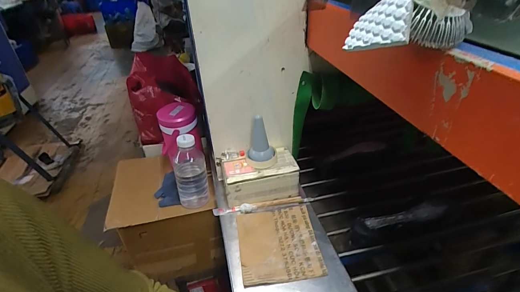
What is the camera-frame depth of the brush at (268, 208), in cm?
76.7
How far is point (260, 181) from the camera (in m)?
0.760
